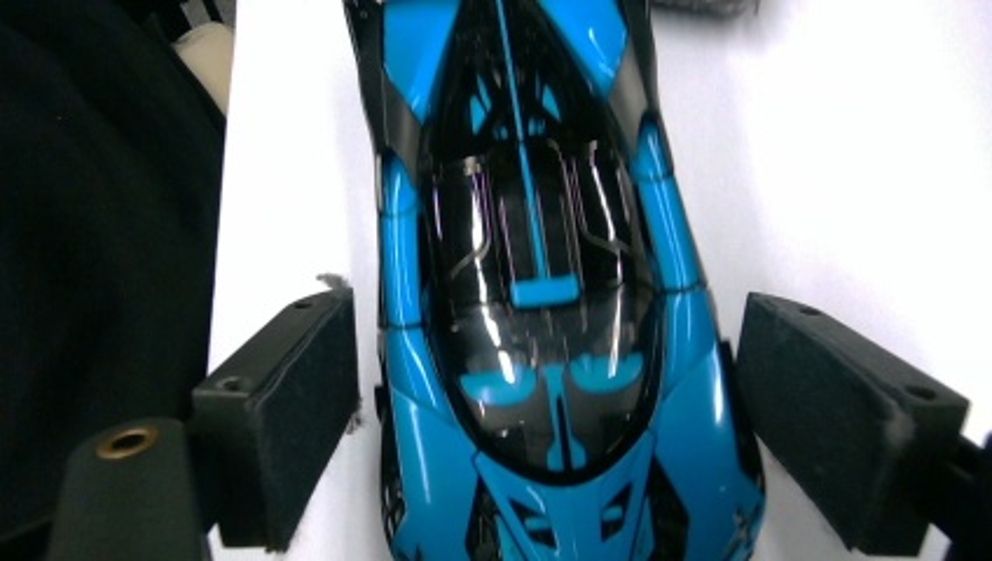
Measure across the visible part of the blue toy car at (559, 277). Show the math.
Actual span ≈ 5.2 cm
Edges: (383, 290), (698, 268)
Span in the image = √((698 − 383)² + (290 − 268)²) = 316 px
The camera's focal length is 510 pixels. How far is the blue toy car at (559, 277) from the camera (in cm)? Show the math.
Distance from the camera = focal length × actual span / span in the image = 510 × 5.2 / 316 = 8.4 cm
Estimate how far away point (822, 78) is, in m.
0.135
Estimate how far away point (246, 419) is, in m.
0.063
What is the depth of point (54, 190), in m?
0.199
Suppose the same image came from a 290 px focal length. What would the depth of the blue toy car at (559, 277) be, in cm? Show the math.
Distance from the camera = focal length × actual span / span in the image = 290 × 5.2 / 316 = 4.8 cm
